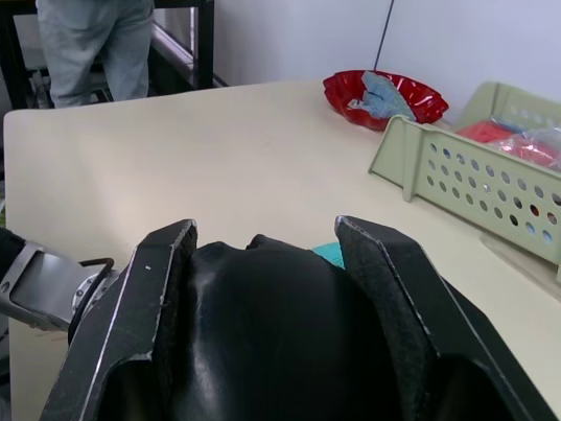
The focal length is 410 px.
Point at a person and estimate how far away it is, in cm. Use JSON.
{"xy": [95, 12], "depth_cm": 111.2}
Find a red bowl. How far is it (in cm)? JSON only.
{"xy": [384, 100], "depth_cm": 75.3}
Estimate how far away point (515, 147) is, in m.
0.48
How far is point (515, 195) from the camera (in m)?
0.45
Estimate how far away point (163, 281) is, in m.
0.07
